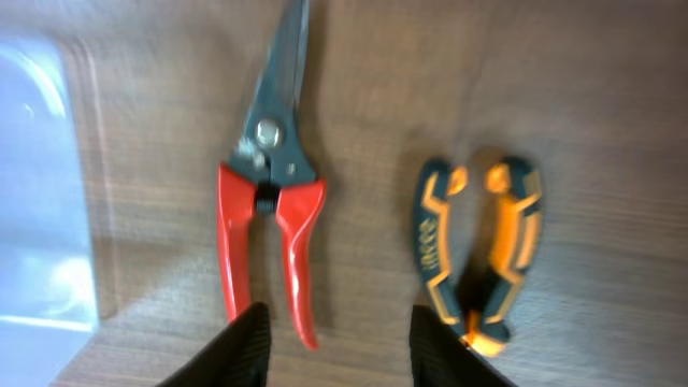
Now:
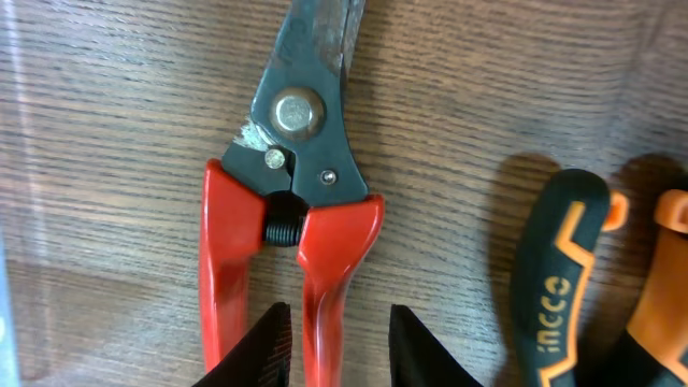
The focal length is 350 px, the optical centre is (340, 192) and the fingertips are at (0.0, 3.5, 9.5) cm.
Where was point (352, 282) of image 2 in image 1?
[314, 235]
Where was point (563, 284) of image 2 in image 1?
[430, 225]
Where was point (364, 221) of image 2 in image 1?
[315, 193]
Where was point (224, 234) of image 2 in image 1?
[231, 207]
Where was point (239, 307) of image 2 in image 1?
[243, 256]
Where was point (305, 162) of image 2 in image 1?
[277, 161]
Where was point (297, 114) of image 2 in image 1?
[269, 133]
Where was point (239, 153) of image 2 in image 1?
[237, 157]
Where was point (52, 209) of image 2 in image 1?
[118, 199]
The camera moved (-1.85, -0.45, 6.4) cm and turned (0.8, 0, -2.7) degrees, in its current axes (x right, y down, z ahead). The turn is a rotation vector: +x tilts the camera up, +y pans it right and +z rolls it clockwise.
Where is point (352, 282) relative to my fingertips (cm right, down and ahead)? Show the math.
Same point in image 1: (314, 235)
Lens distortion: small
Corrected for the turn = (314, 235) rotated by (-0.8, 0, 2.7) degrees = (312, 239)
Shift in y = 239 - 282 = -43 px
Pixels from centre = 239 - 192 = 47 px
Depth = (focal length × move down - pixels from centre × move ahead) / shift = (350 × (-0.45) - 47 × 6.4) / (-43) = (-157.5 - 300.8) / (-43) = -458.3 / (-43) = 10.7 cm
Right of the camera = (x - centre x) × depth / focal length = (352 - 340) × 10.7 / 350 = 0.4 cm
Down from the camera = (y - centre y) × depth / focal length = (282 - 192) × 10.7 / 350 = 2.8 cm
Offset = (right, down, depth) - fingertips = (0.4, 2.8, 10.7) - (0.0, 3.5, 9.5) = (0.4, -0.7, 1.2) cm
Between the fingers? maybe
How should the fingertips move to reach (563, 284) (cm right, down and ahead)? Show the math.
Same point in image 1: (430, 225)
Lens distortion: small
Corrected for the turn = (430, 225) rotated by (-0.8, 0, 2.7) degrees = (428, 234)
Shift in x = 428 - 563 = -135 px
Pixels from centre = 428 - 340 = 88 px
Depth = (focal length × move right - pixels from centre × move ahead) / shift = (350 × (-1.85) - 88 × 6.4) / (-135) = (-647.5 - 563.2) / (-135) = -1210.7 / (-135) = 9.0 cm
Right of the camera = (x - centre x) × depth / focal length = (563 - 340) × 9.0 / 350 = 5.7 cm
Down from the camera = (y - centre y) × depth / focal length = (284 - 192) × 9.0 / 350 = 2.4 cm
Offset = (right, down, depth) - fingertips = (5.7, 2.4, 9.0) - (0.0, 3.5, 9.5) = (5.7, -1.1, -0.5) cm
Between the fingers? no
